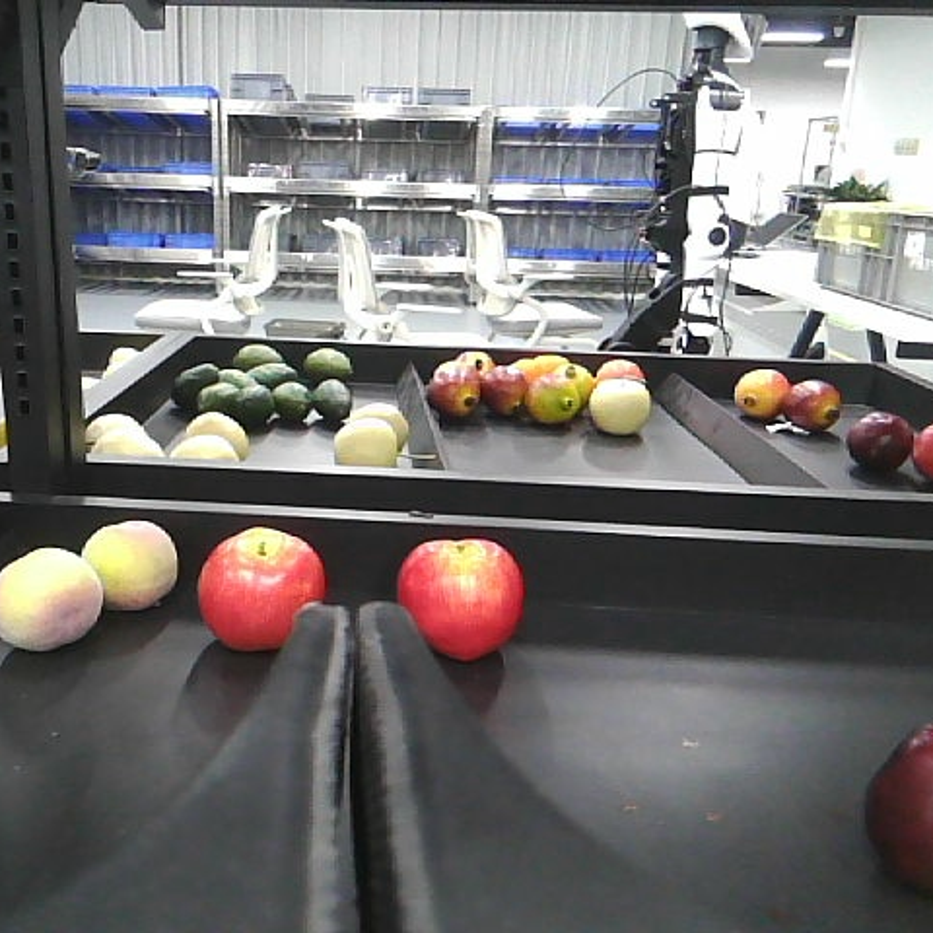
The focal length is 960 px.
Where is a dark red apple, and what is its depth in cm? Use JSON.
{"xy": [926, 807], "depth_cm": 48.3}
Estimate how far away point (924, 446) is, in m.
1.14
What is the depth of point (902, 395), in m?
1.44
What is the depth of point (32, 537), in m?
0.85
